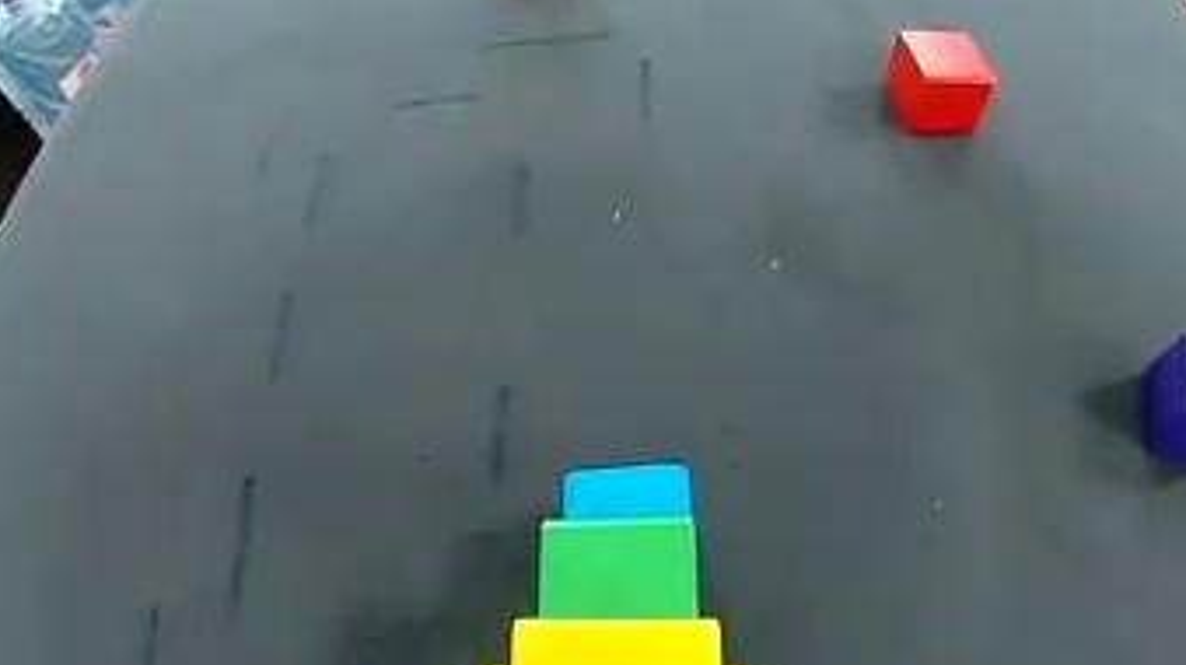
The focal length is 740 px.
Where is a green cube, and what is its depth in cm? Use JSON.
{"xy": [606, 568], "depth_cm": 14.0}
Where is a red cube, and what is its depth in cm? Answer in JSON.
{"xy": [942, 85], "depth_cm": 23.2}
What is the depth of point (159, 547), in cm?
21.0
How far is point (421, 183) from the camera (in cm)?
26.3
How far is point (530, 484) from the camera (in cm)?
21.1
